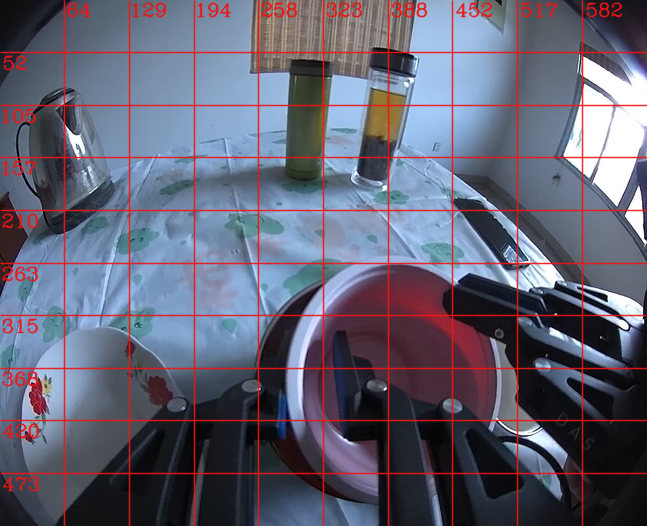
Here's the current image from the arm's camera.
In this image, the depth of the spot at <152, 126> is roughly 109 centimeters.
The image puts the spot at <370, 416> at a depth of 7 centimeters.
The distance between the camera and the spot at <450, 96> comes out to 159 centimeters.
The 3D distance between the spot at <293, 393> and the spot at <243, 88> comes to 169 centimeters.
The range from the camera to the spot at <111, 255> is 22 centimeters.
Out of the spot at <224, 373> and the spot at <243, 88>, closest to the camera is the spot at <224, 373>.
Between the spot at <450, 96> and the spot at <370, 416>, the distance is 261 centimeters.
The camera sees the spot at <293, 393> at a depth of 8 centimeters.
